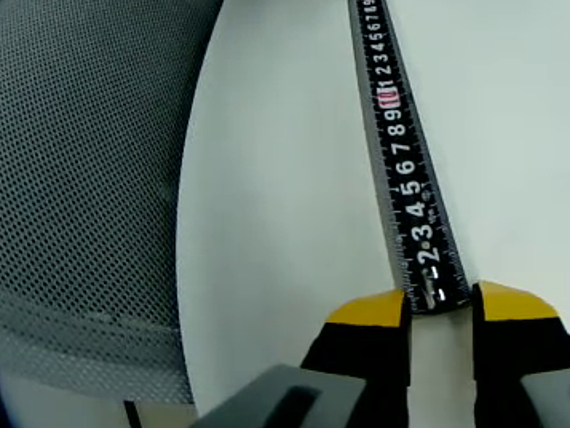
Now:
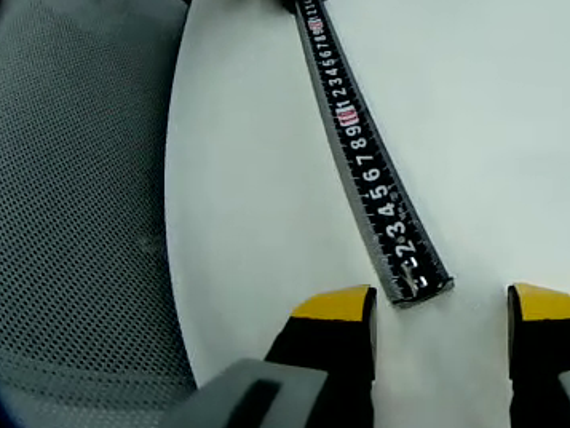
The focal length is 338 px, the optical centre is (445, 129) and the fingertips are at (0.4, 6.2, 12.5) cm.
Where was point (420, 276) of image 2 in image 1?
[439, 289]
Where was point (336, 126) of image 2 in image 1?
[374, 107]
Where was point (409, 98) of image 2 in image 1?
[456, 87]
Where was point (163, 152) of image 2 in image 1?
[191, 102]
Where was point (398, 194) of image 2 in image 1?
[431, 194]
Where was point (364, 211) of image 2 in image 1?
[391, 206]
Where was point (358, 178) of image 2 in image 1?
[390, 168]
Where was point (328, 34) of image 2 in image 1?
[379, 5]
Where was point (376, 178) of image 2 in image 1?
[409, 171]
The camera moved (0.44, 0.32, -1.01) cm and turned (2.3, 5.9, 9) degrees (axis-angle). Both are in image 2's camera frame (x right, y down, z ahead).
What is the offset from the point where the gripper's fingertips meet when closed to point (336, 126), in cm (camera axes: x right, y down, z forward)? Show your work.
Same point in image 1: (374, 107)
Lens distortion: small
With the camera's turn undone = (374, 107) rotated by (-2.3, -5.9, -9) degrees = (335, 135)
Disparity in y = 135 − 126 = 9 px, too small to triangulate
Depth by eye ≈ 17.5 cm
Right of the camera ≈ -5.9 cm
Down from the camera ≈ -0.1 cm
From the fingertips = (right, down, depth) − fingertips = (-5.9, -0.1, 17.5) − (0.4, 6.2, 12.5) = (-6.3, -6.3, 5.0) cm
Between the fingers? no
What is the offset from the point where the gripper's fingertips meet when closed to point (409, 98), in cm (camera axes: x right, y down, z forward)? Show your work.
Same point in image 1: (456, 87)
Lens distortion: small
With the camera's turn undone = (456, 87) rotated by (-2.3, -5.9, -9) degrees = (416, 102)
Disparity in x = 416 − 409 = 7 px, too small to triangulate
Depth by eye ≈ 19.8 cm
Right of the camera = (x − centre x) × depth / focal length = (409 − 445) × 19.8 / 338 = -2.1 cm
Down from the camera = (y − centre y) × depth / focal length = (98 − 129) × 19.8 / 338 = -1.8 cm
From the fingertips = (right, down, depth) − fingertips = (-2.1, -1.8, 19.8) − (0.4, 6.2, 12.5) = (-2.5, -8.0, 7.3) cm
Between the fingers? no
